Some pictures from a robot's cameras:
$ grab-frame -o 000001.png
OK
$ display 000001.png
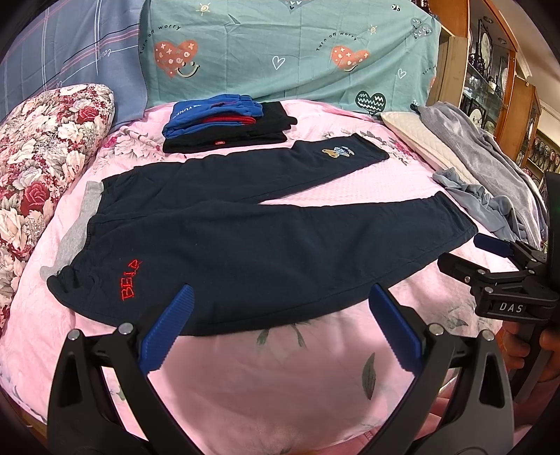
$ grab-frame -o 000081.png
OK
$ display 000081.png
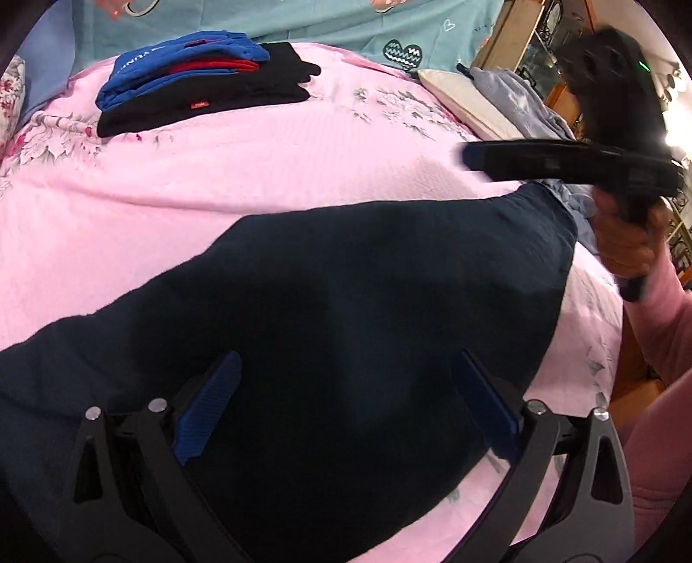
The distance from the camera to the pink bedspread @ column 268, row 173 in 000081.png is 8 inches.
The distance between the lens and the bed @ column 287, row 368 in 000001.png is 5 inches.
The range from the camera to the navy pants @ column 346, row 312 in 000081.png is 5 inches.
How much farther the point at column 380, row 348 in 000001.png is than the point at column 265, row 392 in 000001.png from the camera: 1 inch.
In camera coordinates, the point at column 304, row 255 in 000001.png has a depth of 9 inches.
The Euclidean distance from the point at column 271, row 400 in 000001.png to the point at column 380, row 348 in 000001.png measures 4 inches.
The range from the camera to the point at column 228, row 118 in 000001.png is 17 inches.
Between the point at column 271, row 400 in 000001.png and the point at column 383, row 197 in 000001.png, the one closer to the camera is the point at column 271, row 400 in 000001.png.
